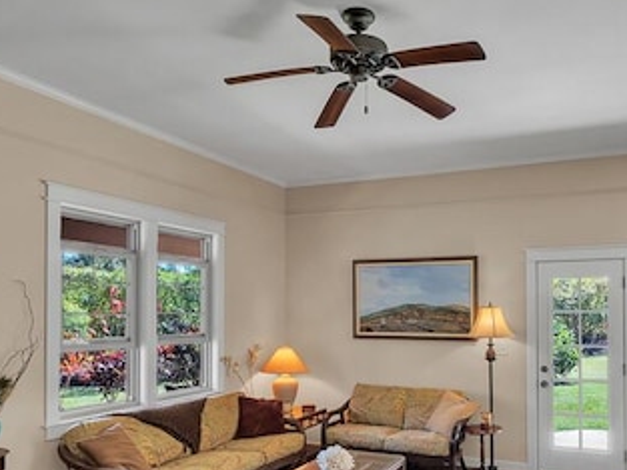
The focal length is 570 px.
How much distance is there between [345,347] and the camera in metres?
5.88

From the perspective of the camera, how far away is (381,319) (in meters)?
5.70

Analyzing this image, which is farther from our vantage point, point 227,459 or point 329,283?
point 329,283

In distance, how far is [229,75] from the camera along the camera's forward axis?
12.4 feet

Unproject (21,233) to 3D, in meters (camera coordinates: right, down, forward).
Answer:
(-1.75, 0.04, 3.96)

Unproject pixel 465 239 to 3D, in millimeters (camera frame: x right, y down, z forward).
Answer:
(1488, 46, 5383)

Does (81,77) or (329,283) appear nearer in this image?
(81,77)

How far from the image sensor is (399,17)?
292cm

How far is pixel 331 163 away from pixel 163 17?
2628 millimetres

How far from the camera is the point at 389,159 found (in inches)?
212

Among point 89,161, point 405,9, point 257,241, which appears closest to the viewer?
point 405,9

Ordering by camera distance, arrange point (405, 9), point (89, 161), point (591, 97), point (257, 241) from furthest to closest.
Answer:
point (257, 241) → point (89, 161) → point (591, 97) → point (405, 9)

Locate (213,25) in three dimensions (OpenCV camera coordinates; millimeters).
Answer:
(-453, -1008, 3182)

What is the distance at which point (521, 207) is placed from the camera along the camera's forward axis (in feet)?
16.9

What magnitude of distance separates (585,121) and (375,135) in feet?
5.34

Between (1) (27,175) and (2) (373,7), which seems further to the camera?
(1) (27,175)

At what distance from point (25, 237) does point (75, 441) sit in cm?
132

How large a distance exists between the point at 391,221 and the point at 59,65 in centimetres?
310

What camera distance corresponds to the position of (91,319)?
444 centimetres

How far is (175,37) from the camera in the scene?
11.0 feet

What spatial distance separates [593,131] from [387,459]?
9.82 feet

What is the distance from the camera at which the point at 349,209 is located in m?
6.08

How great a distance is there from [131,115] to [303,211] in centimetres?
220
